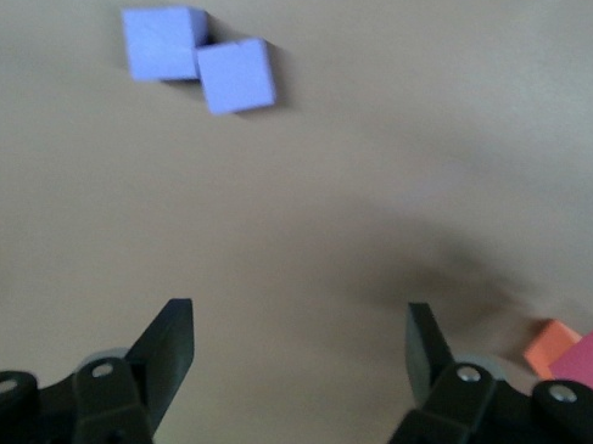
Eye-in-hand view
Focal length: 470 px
Question: If I want a cropped picture showing the orange block at pixel [557, 337] without the light blue block at pixel [163, 37], should I cut from the right or left side?
Answer: left

Question: Of the two ends of the x-interval covering the light blue block at pixel [163, 37] and the orange block at pixel [557, 337], which, right or left, is set by the orange block at pixel [557, 337]?
Answer: right

